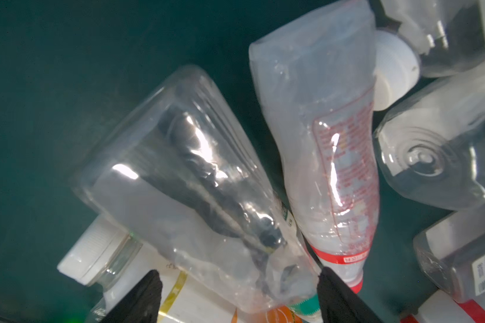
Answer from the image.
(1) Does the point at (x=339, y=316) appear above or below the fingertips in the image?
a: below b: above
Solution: a
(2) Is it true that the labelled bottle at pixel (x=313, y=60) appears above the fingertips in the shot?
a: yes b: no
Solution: a
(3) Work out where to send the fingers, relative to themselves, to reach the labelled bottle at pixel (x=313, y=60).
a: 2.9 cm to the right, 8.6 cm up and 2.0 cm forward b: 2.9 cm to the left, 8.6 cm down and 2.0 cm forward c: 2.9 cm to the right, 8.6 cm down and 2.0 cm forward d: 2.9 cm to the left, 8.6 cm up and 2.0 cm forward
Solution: a
